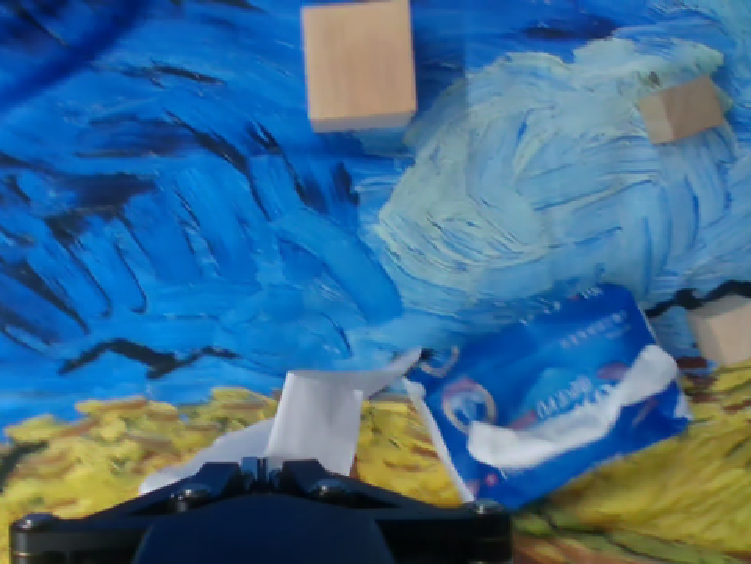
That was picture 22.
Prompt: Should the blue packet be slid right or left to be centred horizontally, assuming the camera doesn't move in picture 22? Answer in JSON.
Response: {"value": "left"}

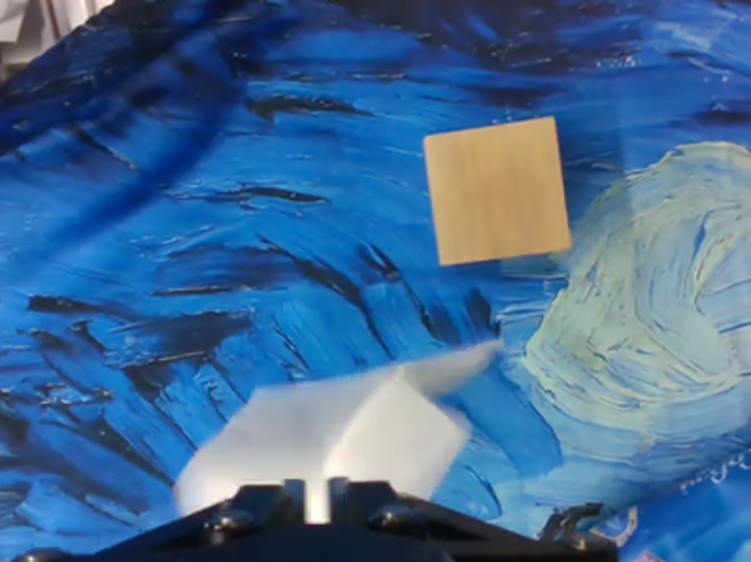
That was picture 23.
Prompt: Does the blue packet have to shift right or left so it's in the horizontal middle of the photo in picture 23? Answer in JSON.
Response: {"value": "left"}

